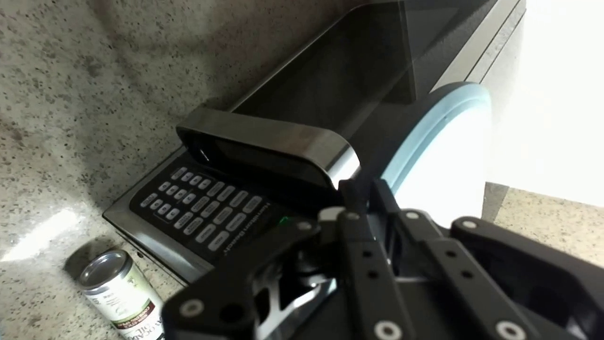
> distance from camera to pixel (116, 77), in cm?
34.4 cm
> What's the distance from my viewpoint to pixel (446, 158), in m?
0.321 m
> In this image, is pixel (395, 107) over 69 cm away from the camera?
no
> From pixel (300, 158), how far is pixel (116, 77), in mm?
229 mm
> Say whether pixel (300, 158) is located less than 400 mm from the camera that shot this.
yes
